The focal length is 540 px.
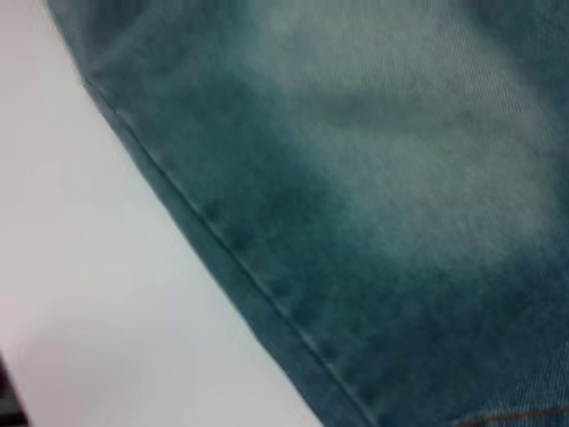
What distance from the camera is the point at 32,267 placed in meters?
0.296

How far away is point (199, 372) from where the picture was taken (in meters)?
0.243

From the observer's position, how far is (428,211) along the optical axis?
0.216 m

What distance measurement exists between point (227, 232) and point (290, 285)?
0.041m

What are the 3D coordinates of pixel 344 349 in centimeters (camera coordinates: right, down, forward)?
(2.2, 5.4, 21.7)

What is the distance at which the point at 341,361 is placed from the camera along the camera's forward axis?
21.6 centimetres

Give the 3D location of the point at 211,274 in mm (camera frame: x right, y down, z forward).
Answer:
(-37, 28, 251)

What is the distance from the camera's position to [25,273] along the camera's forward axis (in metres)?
0.297

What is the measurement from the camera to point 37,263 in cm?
29.5

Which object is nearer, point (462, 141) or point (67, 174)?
point (462, 141)

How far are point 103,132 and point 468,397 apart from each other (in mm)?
225

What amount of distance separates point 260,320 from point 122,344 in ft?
0.249

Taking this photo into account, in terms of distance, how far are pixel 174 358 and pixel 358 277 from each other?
0.096 metres

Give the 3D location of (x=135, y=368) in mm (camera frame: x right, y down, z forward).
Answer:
(-73, 73, 257)

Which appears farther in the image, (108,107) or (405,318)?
(108,107)

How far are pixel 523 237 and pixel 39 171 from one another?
0.840 ft

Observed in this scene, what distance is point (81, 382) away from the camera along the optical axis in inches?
10.53

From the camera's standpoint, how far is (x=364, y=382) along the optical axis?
0.693 feet

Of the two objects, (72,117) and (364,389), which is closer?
(364,389)

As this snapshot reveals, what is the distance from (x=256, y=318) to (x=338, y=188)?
6.8 centimetres

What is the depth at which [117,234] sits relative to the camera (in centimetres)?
27.8
